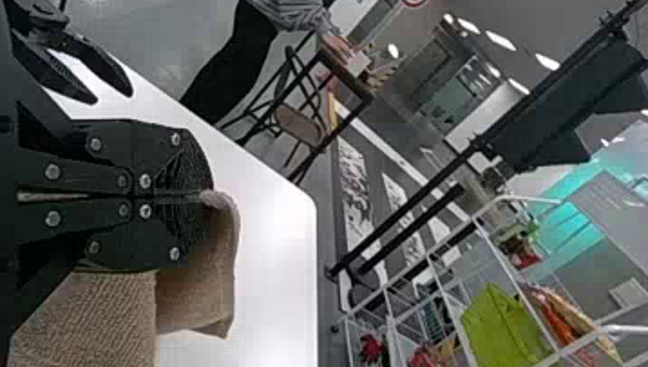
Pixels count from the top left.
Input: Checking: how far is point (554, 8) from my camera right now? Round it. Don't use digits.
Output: seventeen feet
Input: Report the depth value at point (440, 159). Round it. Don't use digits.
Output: twenty-nine feet
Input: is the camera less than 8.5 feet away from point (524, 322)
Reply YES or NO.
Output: YES
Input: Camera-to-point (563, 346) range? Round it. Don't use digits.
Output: four feet
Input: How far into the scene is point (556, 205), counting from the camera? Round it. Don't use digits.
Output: six feet
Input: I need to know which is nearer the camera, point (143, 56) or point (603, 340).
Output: point (603, 340)
